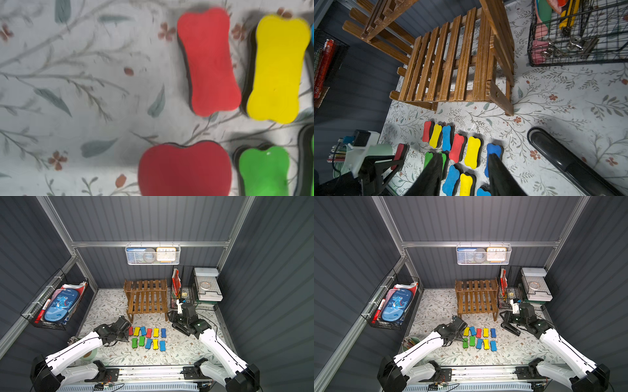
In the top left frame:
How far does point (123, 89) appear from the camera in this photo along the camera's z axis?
0.581 ft

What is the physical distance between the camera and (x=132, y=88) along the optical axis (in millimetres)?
176

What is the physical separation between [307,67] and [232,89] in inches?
2.76

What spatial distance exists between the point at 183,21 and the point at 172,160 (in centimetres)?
10.3

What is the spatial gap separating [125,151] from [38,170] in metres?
0.074

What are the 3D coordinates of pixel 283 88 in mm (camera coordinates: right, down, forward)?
(92, -6, 141)

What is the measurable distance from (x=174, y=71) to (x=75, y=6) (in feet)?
0.300

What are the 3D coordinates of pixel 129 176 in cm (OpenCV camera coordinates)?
(-2.2, 6.2, 17.3)

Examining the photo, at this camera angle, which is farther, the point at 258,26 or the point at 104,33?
the point at 104,33

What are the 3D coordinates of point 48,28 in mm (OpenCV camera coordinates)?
(-83, -49, 188)

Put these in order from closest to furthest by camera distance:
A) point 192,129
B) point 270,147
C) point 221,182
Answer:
1. point 221,182
2. point 270,147
3. point 192,129

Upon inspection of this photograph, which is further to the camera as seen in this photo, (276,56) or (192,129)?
(192,129)

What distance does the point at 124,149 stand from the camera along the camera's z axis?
0.175 m

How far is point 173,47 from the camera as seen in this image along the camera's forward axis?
6.80 inches

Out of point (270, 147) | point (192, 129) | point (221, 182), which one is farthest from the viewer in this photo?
point (192, 129)

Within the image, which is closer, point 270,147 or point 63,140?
point 270,147

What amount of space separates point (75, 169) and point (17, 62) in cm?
9.2

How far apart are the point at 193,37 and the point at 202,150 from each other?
93 mm

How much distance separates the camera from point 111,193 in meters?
0.175

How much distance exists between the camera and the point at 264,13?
164 millimetres

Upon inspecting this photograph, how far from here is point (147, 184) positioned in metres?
0.082

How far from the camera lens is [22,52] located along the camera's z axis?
0.624 ft

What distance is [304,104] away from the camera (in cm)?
15.7
